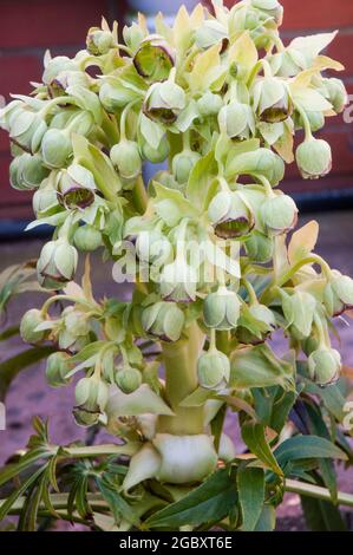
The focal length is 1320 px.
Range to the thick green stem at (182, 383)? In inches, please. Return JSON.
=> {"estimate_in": 26.2}
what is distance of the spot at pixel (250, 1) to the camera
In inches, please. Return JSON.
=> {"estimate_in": 23.8}
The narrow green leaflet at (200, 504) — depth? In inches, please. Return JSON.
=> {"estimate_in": 24.6}
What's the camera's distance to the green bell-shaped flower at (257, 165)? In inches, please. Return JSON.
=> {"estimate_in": 22.5}
